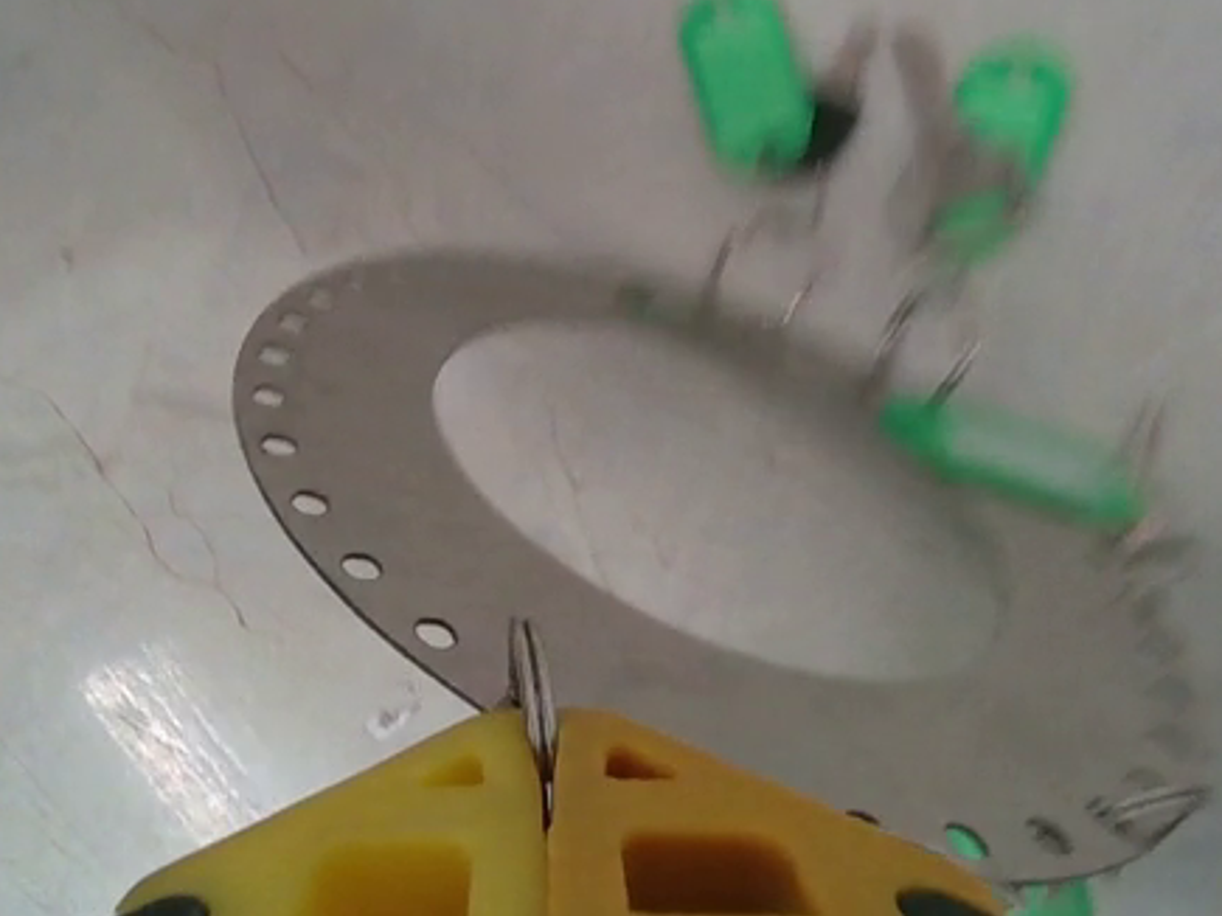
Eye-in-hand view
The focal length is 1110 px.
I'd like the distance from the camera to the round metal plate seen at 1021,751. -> About 7.5 inches
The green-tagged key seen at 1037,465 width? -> About 0.6 inches
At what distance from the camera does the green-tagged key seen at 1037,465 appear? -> About 8.2 inches
